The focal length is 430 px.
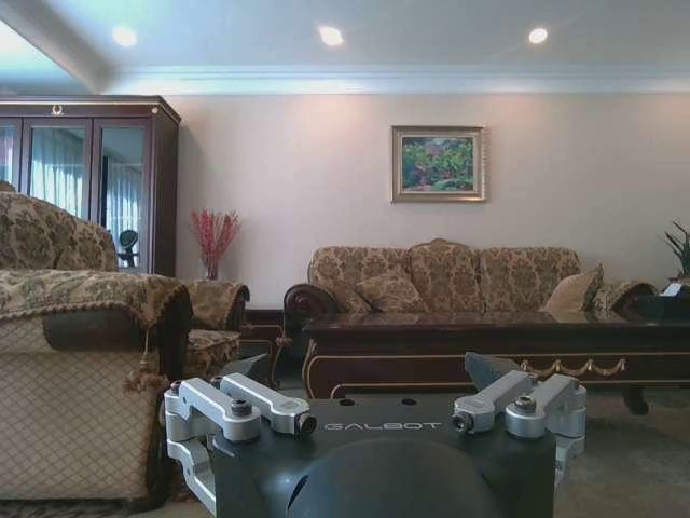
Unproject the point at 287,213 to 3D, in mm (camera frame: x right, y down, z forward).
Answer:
(-487, -434, 3511)

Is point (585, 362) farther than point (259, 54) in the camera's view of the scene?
No

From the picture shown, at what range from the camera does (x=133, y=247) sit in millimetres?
3140

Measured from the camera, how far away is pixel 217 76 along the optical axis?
11.707 feet

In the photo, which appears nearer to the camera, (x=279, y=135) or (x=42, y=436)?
(x=42, y=436)

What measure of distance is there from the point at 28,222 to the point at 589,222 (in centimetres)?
375.1

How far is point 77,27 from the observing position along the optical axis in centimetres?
302.0

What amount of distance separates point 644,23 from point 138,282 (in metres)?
3.731

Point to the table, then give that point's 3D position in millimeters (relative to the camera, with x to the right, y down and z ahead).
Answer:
[486, 345], at (461, 263, 1391)

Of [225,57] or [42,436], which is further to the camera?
[225,57]

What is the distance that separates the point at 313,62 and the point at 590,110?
7.808 ft

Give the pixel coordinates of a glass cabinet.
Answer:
(86, 182)

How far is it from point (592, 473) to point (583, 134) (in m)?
3.050

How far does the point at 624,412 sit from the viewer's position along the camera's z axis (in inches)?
82.39

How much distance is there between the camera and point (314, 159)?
3543mm

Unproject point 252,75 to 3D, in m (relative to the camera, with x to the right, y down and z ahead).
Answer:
(-0.788, -1.609, 3.563)

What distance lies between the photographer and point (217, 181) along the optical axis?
3.523 metres

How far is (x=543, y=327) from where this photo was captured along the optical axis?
4.524 feet

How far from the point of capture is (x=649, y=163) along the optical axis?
139.81 inches
